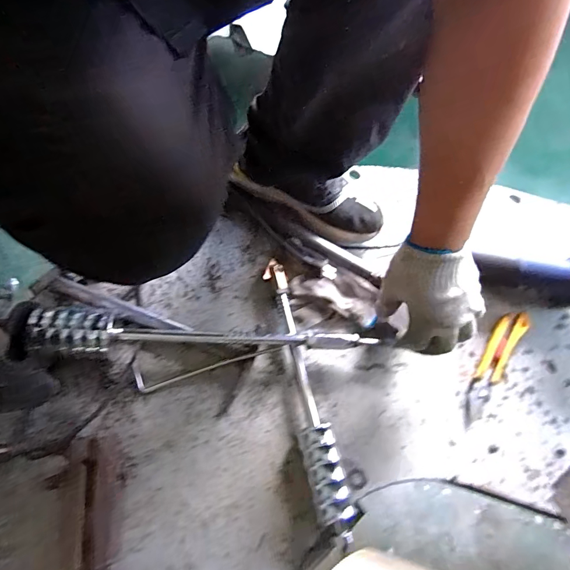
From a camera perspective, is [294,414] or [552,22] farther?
[294,414]

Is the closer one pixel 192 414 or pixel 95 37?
pixel 95 37

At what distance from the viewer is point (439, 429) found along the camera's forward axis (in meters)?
0.546

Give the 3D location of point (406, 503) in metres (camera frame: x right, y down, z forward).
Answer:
(0.295, 0.533, 1.014)

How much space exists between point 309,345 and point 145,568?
1.027 feet

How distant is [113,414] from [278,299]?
0.877 feet

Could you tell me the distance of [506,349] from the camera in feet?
1.885

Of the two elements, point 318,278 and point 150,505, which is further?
point 318,278

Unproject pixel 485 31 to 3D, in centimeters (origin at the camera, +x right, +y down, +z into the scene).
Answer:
(14.0, -17.8, 26.0)

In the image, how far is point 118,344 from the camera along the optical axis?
1.705 ft

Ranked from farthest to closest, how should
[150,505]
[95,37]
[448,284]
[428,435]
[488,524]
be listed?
[488,524], [428,435], [150,505], [448,284], [95,37]

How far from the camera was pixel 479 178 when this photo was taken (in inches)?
13.31

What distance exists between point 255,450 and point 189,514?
10.3 cm

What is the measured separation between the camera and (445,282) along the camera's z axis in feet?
1.389

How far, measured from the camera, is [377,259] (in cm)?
62.7

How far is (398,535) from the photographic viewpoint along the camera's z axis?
3.228 ft

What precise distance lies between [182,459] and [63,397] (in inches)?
6.92

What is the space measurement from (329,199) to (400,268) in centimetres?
18.7

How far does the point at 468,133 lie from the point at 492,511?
1041mm

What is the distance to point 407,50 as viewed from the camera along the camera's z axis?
1.180 feet

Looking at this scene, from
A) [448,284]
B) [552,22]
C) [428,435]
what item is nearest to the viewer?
[552,22]

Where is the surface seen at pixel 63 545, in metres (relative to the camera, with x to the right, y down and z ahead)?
(-0.241, 0.280, 0.424)

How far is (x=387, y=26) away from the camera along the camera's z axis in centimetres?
33.9
